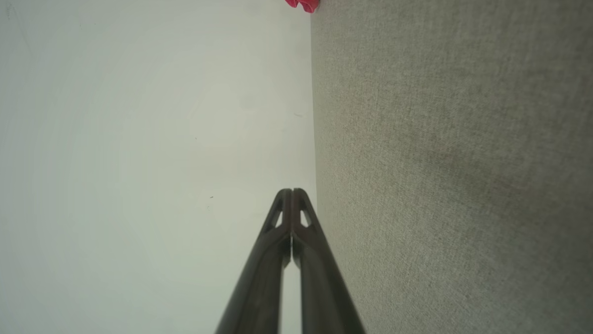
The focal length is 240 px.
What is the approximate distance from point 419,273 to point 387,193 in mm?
59

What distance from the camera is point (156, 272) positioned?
681mm

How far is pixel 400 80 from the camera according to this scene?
151 mm

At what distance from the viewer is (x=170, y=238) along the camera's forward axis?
63.3cm

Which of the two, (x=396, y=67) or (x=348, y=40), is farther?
(x=348, y=40)

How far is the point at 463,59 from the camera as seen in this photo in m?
0.105

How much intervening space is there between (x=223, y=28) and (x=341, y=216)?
0.388 m

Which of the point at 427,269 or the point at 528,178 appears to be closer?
the point at 528,178

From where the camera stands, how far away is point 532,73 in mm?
80

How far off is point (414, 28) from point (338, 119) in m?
0.143

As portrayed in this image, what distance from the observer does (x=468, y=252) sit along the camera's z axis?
0.388ft

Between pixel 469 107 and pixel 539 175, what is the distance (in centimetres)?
3.9

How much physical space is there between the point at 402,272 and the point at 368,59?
0.166m

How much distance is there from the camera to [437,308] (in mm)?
146

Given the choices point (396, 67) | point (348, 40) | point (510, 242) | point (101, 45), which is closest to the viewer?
point (510, 242)

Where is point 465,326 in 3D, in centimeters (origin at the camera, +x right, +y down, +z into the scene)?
(9.1, 8.6, 12.6)

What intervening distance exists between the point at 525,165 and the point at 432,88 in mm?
58

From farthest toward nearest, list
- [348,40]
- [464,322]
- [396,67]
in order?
[348,40], [396,67], [464,322]

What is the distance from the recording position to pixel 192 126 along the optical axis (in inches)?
20.02

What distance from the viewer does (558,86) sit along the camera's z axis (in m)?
0.073

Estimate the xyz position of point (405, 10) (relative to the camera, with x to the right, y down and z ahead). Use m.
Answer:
(0.063, -0.091, 0.138)

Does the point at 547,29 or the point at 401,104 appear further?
the point at 401,104

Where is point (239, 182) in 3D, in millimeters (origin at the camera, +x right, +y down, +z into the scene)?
(-141, 38, 587)
